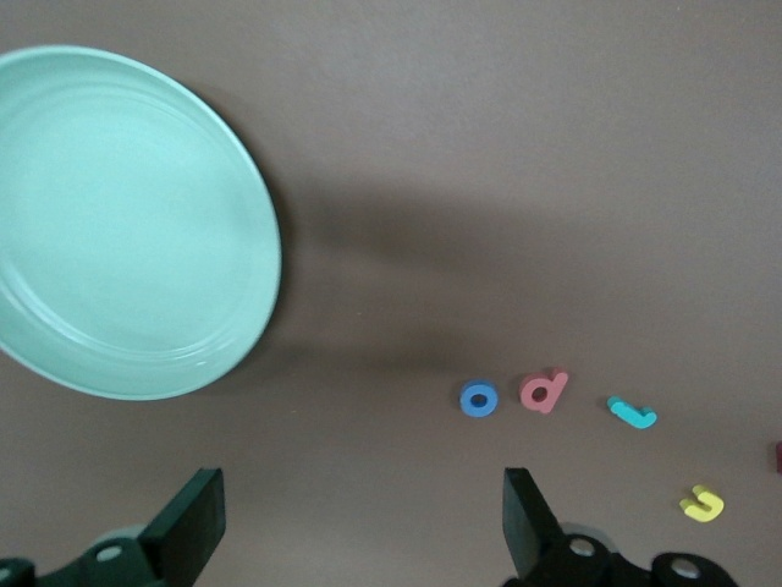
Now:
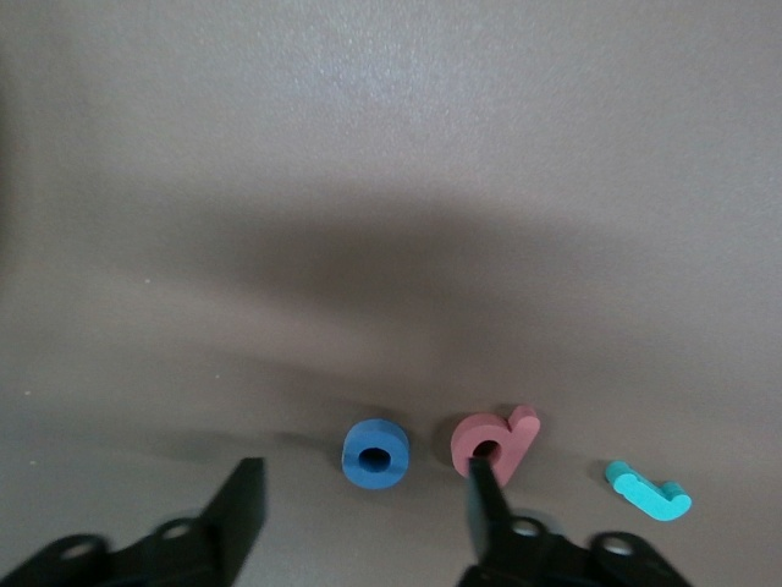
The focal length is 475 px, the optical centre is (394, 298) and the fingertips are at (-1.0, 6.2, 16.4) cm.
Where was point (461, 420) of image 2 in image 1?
[524, 376]
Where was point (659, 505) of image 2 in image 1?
[638, 419]
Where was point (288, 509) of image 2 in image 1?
[430, 428]
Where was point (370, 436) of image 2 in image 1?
[476, 388]
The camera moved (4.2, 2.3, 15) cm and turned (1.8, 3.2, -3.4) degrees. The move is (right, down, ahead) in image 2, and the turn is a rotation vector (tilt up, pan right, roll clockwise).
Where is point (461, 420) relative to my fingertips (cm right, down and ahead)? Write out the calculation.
In image 1: (524, 376)
Lens distortion: small
Without the rotation = (524, 376) rotated by (-1.8, -3.2, 3.4) degrees = (491, 397)
Disparity in x = 491 − 461 = 30 px
Pixels from centre = 491 − 394 = 97 px
Depth = (focal length × move right − pixels from centre × move ahead) ÷ disparity = (475 × 4.2 − 97 × 15) ÷ 30 = (1995 − 1455) ÷ 30 = 540 ÷ 30 = 18.0 cm
Right of the camera = (x − centre x) × depth ÷ focal length = (461 − 394) × 18.0 ÷ 475 = 2.5 cm
Down from the camera = (y − centre y) × depth ÷ focal length = (420 − 298) × 18.0 ÷ 475 = 4.6 cm
From the fingertips = (right, down, depth) − fingertips = (2.5, 4.6, 18.0) − (-1.0, 6.2, 16.4) = (3.5, -1.6, 1.6) cm
Between the fingers? no
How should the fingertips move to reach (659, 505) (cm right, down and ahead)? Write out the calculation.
In image 1: (638, 419)
Lens distortion: small
Without the rotation = (638, 419) rotated by (-1.8, -3.2, 3.4) degrees = (600, 445)
Disparity in y = 445 − 505 = -60 px
Pixels from centre = 445 − 298 = 147 px
Depth = (focal length × move down − pixels from centre × move ahead) ÷ disparity = (475 × 2.3 − 147 × 15) ÷ (-60) = (1092.5 − 2205) ÷ (-60) = -1112.5 ÷ (-60) = 18.5 cm
Right of the camera ≈ 10.4 cm
Down from the camera ≈ 8.2 cm
From the fingertips = (right, down, depth) − fingertips = (10.4, 8.2, 18.5) − (-1.0, 6.2, 16.4) = (11.4, 2.0, 2.1) cm
Between the fingers? no
